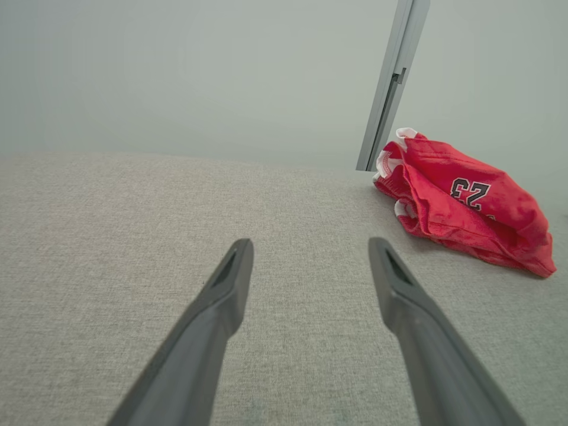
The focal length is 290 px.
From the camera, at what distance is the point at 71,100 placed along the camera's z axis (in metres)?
0.69

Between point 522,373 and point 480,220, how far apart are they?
0.15 m

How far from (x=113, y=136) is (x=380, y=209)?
0.67 m

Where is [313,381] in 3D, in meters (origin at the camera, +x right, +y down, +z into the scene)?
(0.018, 0.103, 0.171)

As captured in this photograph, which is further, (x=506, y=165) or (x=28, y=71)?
(x=506, y=165)

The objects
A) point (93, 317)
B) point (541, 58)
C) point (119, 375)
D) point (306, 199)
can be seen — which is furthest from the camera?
point (541, 58)

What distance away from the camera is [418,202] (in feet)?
0.89

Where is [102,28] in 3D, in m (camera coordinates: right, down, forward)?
(-0.359, -0.368, 0.614)

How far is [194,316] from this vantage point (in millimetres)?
72

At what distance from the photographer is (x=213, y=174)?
15.53 inches

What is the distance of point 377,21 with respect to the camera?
1.994 feet

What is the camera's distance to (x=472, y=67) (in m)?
0.66

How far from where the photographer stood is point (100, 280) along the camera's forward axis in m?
0.22

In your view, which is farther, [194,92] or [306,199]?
[194,92]

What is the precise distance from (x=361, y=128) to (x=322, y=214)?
491mm

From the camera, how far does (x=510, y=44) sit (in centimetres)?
62.7

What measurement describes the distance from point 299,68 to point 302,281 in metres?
0.57

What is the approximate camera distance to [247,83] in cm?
67.4

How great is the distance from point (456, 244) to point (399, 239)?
5.7 centimetres

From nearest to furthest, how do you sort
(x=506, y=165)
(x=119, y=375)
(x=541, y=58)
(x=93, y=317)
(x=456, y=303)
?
1. (x=119, y=375)
2. (x=93, y=317)
3. (x=456, y=303)
4. (x=541, y=58)
5. (x=506, y=165)

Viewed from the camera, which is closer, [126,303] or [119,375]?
[119,375]

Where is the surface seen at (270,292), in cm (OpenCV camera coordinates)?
(-1.0, 6.1, 22.2)

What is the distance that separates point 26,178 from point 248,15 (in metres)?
0.49
